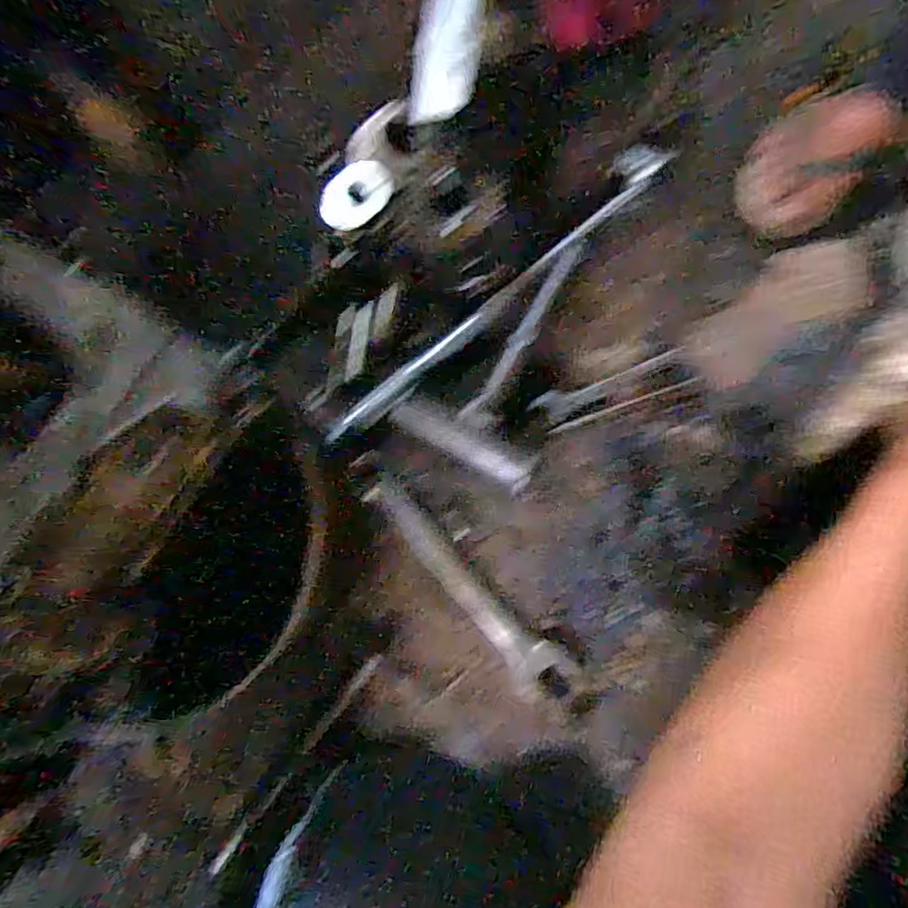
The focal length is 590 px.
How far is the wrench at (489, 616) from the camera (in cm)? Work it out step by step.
Opposite edges: (367, 494), (569, 698)
Physical size across the view ≈ 28.5 cm
Size in pixels = √((569 − 367)² + (698 − 494)²) = 287 px
Depth = focal length × physical size / size in pixels = 590 × 28.5 / 287 = 58.6 cm
